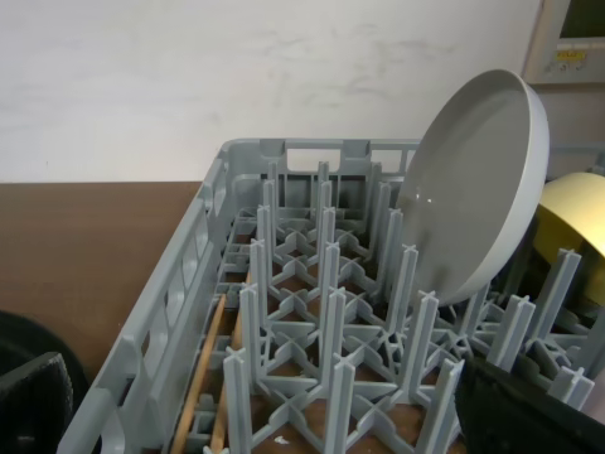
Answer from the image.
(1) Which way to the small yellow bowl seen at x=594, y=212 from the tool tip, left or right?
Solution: Right, no doubt.
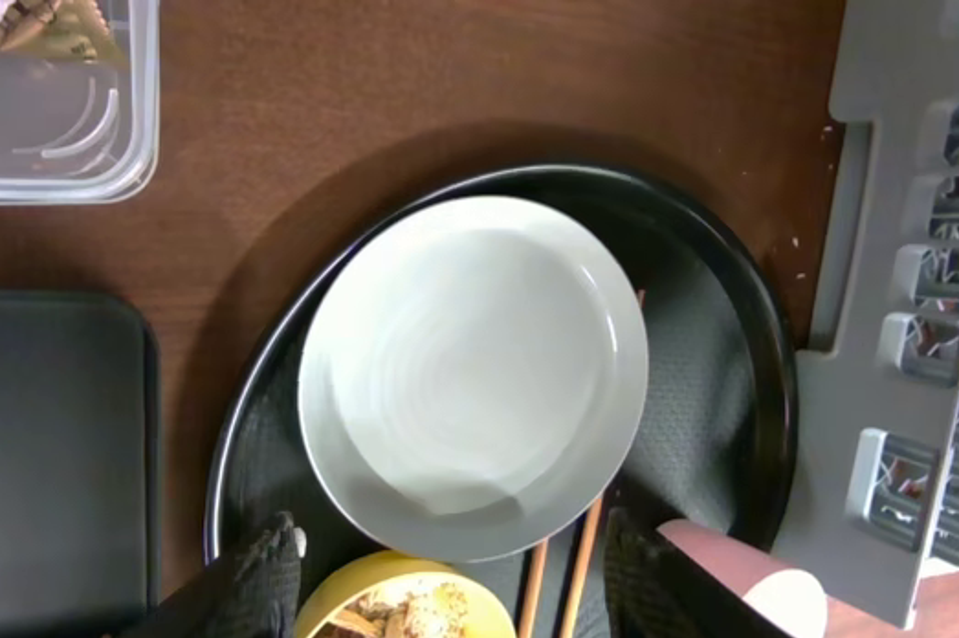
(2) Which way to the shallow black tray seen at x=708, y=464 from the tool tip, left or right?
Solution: Right, no doubt.
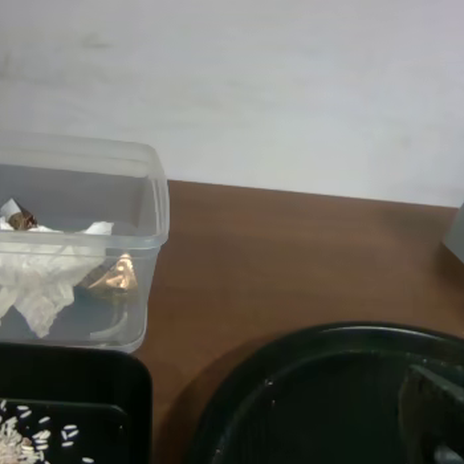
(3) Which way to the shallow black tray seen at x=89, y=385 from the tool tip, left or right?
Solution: Left, no doubt.
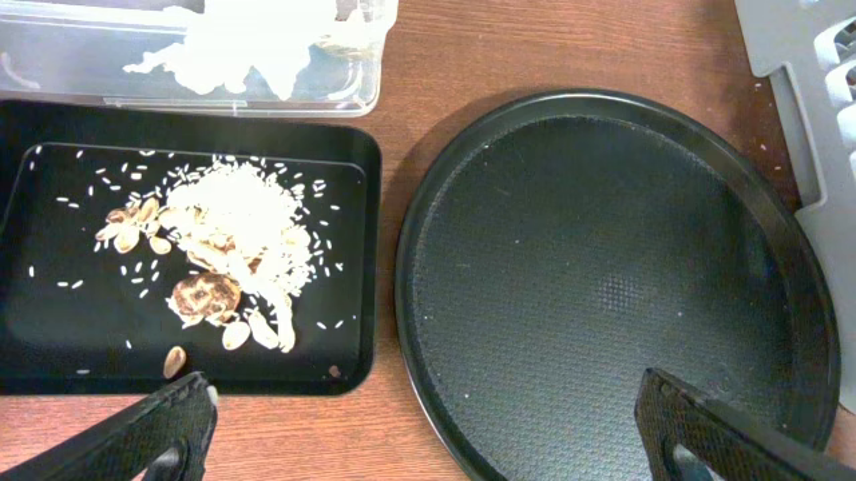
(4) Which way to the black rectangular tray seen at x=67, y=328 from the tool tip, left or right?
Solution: Left, no doubt.
